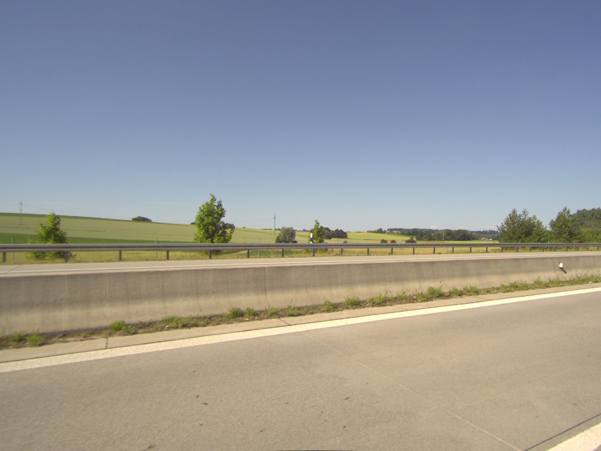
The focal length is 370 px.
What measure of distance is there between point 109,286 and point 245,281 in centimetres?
204

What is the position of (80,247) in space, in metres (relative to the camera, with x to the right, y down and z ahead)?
(-9.32, 0.91, 16.15)

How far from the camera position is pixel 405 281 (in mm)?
8188

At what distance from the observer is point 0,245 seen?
15.0m

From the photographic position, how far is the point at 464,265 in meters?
9.20

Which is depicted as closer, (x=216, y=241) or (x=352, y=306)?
(x=352, y=306)

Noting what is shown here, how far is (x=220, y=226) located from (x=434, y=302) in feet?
60.2

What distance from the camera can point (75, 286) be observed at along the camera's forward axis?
5.29 meters

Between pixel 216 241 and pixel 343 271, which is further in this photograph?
pixel 216 241

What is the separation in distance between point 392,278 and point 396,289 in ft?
0.83

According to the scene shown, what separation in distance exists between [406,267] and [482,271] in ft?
8.89

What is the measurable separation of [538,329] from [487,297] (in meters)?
2.40

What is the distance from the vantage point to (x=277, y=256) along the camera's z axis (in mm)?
18980

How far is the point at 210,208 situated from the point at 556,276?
18.8 metres

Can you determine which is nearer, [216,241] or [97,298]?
[97,298]

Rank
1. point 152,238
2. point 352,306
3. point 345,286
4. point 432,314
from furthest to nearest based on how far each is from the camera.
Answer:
point 152,238 > point 345,286 > point 352,306 > point 432,314

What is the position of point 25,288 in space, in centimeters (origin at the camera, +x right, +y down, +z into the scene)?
(-361, 80, 502)

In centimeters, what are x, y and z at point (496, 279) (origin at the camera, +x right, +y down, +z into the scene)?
(522, 137, 963)

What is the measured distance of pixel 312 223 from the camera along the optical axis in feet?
100

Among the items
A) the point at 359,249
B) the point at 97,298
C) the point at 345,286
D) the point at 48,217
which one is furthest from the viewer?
the point at 359,249

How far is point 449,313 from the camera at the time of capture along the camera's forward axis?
6348 mm

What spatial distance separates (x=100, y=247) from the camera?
16496 millimetres

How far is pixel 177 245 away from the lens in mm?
18037
